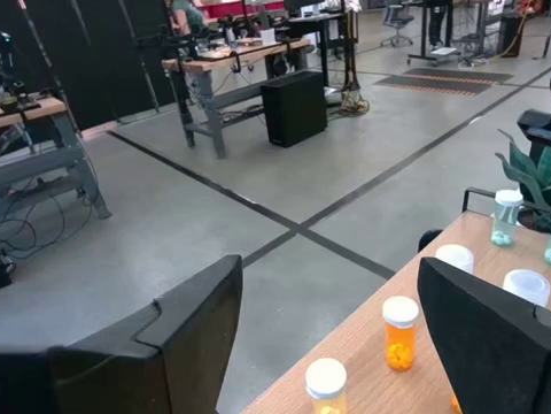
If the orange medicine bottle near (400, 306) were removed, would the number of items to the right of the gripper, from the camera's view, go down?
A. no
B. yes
B. yes
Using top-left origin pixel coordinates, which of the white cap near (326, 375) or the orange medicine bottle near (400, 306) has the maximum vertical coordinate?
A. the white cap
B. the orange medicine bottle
A. the white cap
